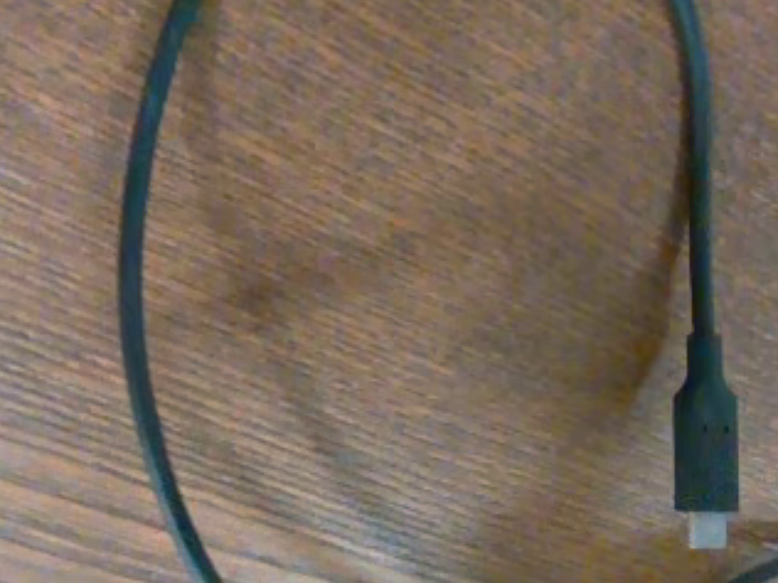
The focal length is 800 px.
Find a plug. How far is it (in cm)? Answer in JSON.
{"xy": [702, 399], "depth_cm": 15.8}
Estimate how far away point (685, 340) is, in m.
0.16
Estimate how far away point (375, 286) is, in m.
0.15
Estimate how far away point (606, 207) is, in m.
0.15
